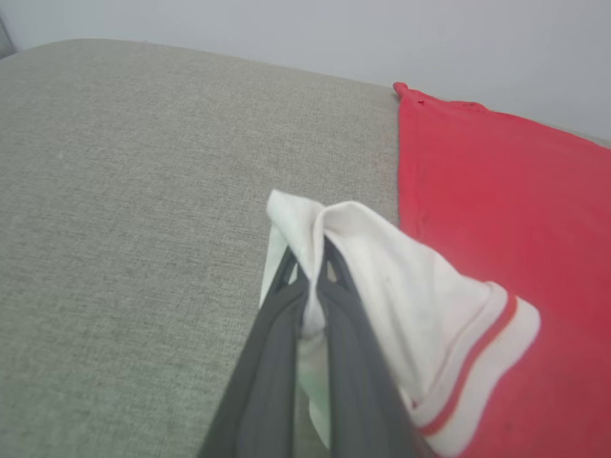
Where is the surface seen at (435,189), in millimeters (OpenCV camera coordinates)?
(93, -29, 217)

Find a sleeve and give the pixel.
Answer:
(405, 274)

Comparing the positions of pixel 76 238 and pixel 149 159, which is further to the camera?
pixel 149 159

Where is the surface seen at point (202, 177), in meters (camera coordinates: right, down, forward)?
(-0.065, -0.033, 0.200)

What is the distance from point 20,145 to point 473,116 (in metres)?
0.387

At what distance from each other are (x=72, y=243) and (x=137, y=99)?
0.499 ft

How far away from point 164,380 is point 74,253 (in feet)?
0.264

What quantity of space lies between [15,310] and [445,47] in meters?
0.601

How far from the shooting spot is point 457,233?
0.626 ft

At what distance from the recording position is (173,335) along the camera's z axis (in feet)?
0.452

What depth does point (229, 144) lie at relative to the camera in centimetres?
22.6

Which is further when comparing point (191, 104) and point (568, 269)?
point (191, 104)

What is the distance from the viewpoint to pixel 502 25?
45.0 centimetres

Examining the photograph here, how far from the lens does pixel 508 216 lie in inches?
8.15

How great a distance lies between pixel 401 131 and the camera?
26.8 centimetres

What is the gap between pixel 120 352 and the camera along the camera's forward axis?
5.21 inches

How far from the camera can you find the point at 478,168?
9.60 inches

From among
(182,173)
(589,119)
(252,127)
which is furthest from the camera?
(589,119)
